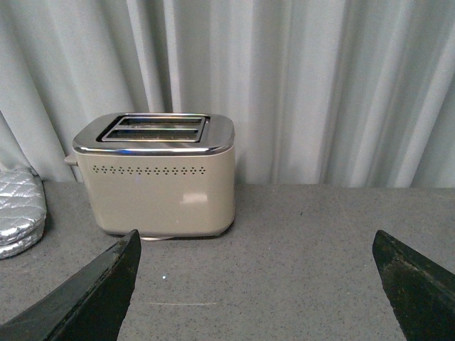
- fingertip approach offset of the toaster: 28.4 centimetres
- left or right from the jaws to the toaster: left
